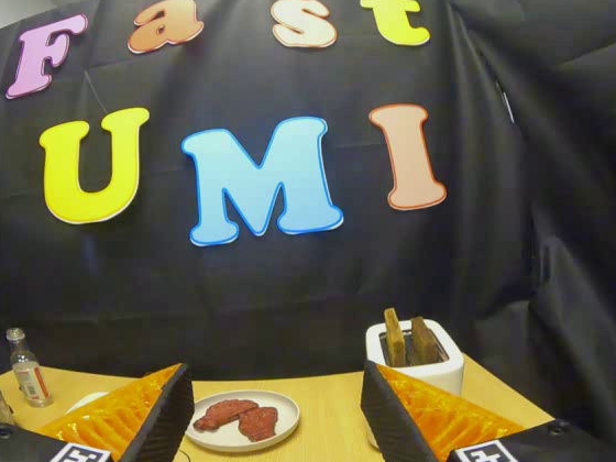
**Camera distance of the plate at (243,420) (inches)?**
19.1 in

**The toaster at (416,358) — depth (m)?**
0.417 m

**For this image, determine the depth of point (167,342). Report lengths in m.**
0.724 m

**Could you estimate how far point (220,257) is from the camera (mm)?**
749 mm

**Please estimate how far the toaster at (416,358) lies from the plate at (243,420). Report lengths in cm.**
29.7 cm

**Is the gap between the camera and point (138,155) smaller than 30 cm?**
no

